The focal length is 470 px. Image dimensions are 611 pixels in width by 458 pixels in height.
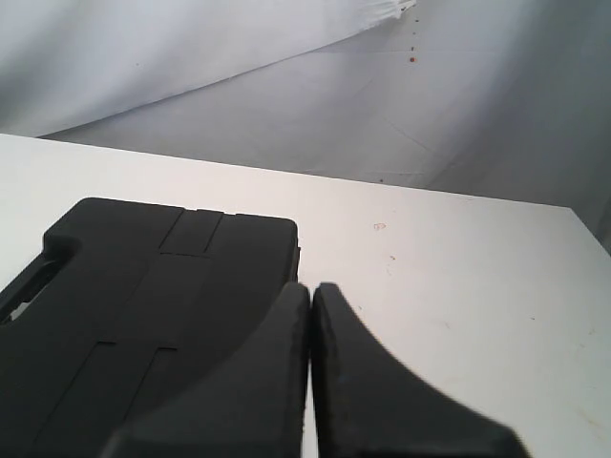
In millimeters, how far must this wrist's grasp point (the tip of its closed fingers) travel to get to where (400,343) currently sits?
322

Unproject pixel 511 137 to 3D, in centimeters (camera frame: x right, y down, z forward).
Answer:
(42.5, -14.8, 97.6)

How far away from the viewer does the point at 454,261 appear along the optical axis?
54.5cm

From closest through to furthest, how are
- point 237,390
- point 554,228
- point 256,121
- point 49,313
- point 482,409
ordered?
1. point 237,390
2. point 49,313
3. point 482,409
4. point 554,228
5. point 256,121

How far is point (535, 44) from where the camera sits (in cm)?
89.4

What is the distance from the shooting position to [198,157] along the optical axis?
1.053 m

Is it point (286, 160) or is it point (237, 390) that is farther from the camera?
point (286, 160)

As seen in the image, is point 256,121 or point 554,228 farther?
point 256,121

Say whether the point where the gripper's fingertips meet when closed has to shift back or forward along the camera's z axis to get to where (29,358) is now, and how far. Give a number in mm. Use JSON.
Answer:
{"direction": "forward", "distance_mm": 169}

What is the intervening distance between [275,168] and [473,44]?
46.9 centimetres

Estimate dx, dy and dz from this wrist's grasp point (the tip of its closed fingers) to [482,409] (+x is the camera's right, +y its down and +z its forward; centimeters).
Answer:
(13.4, 12.0, 24.3)

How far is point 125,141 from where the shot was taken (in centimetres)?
104.8

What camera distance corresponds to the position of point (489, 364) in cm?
40.7

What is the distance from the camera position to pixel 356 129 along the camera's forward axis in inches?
39.17

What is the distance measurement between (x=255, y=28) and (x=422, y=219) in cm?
52.6

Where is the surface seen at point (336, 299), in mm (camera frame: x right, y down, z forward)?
(7, 20, 104)

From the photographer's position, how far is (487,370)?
1.313ft

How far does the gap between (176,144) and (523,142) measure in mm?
737

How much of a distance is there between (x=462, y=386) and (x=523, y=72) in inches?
28.95

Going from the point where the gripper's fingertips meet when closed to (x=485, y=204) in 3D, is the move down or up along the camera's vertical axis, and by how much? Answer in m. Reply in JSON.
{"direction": "up", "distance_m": 0.041}

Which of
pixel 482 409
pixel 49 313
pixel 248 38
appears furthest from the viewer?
pixel 248 38

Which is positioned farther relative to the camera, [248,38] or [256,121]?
[256,121]

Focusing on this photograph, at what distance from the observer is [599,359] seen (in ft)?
1.397

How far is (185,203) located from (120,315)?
0.946ft

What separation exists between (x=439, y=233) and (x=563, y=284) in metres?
0.148

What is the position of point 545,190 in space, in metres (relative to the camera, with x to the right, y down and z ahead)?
(0.517, -0.041, 1.019)

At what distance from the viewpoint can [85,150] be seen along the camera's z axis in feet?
2.368
